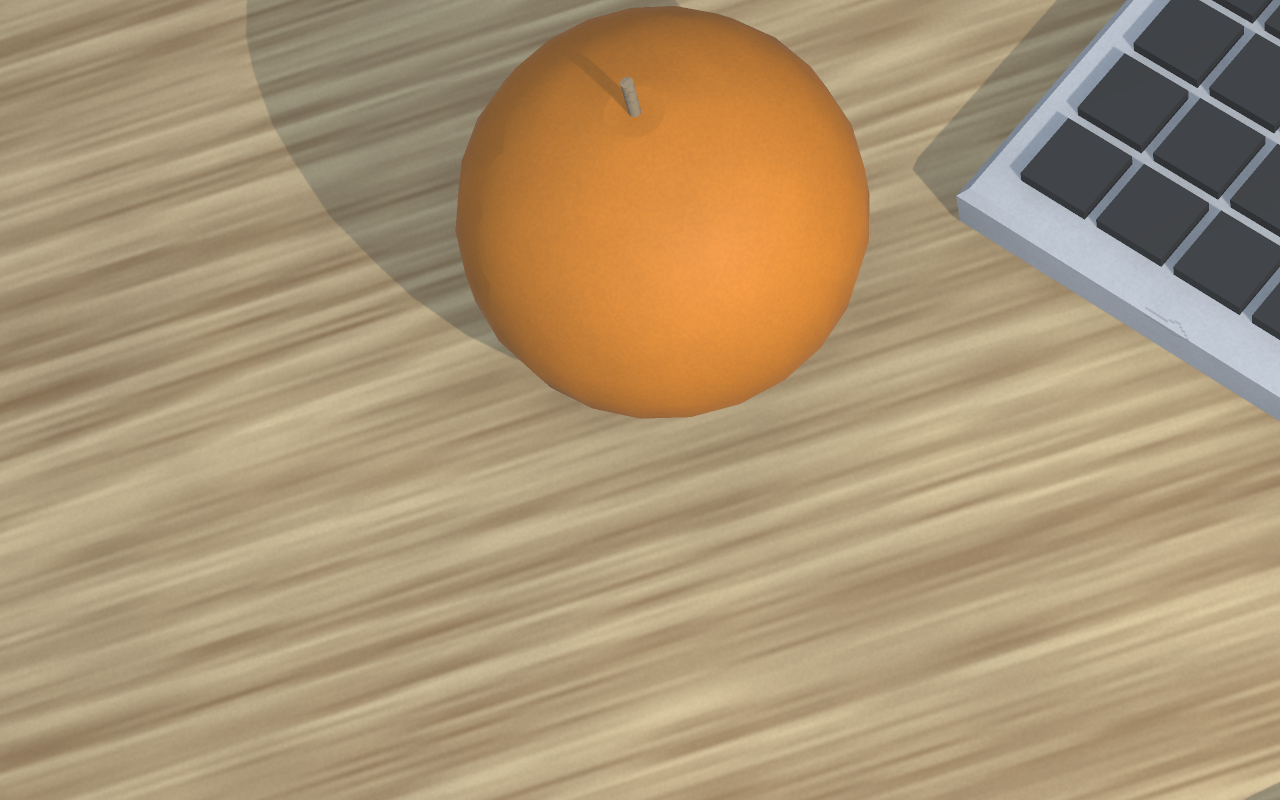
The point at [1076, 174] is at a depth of 0.784 meters.
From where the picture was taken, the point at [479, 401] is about 0.799 meters away.
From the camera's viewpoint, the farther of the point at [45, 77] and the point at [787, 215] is the point at [45, 77].
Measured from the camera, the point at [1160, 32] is 0.797 meters away.
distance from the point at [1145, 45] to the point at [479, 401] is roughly 0.155 meters
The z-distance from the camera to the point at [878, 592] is 0.765 meters.
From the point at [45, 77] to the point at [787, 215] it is 0.200 meters.
